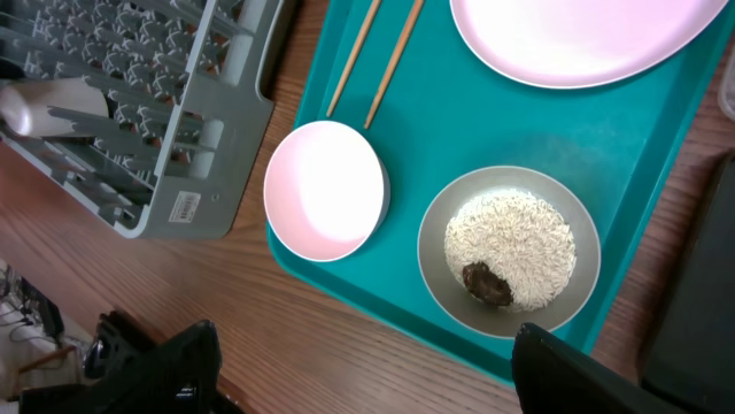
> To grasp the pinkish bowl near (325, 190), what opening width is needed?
I'd put it at 11.7 cm.
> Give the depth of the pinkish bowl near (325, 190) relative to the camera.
The camera is 35.8 cm from the pinkish bowl near (325, 190).
